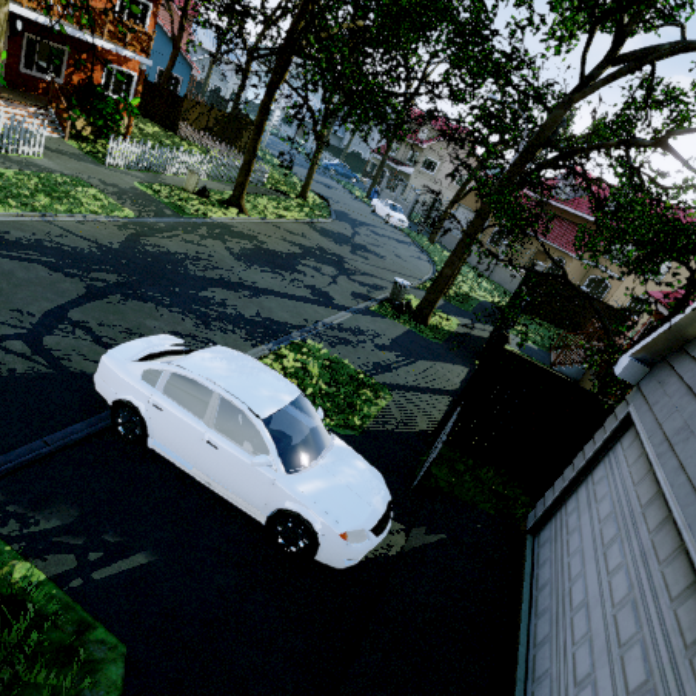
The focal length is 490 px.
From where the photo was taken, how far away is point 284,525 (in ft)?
19.6

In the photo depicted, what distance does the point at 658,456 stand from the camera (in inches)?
216

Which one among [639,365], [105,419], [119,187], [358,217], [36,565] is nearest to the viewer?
[36,565]

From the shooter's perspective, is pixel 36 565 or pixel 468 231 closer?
pixel 36 565

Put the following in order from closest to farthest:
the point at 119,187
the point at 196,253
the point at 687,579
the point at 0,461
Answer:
the point at 687,579 → the point at 0,461 → the point at 196,253 → the point at 119,187

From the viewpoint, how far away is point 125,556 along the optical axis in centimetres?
511

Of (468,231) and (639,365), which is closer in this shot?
(639,365)

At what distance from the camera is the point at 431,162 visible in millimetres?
55825

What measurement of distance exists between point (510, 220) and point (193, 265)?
8.76 metres

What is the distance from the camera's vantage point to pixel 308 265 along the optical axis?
744 inches

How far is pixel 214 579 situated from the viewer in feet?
17.5

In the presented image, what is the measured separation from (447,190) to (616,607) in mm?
57858

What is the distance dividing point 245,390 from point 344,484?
177 cm

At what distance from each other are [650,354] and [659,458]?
2.38 m

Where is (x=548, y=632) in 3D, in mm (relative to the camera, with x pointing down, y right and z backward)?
(3191, 2226, -5595)

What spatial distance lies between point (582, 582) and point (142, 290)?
9.93 metres

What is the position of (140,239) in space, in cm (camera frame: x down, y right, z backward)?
(-308, -595, -1376)

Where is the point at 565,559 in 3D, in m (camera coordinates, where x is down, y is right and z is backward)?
(2.68, 2.72, -6.36)

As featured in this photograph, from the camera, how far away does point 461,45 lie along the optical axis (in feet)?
55.6

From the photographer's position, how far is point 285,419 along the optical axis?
7663mm

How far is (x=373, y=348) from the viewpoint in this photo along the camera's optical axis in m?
13.9

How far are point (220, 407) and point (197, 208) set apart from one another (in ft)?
47.9

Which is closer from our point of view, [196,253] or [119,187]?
[196,253]
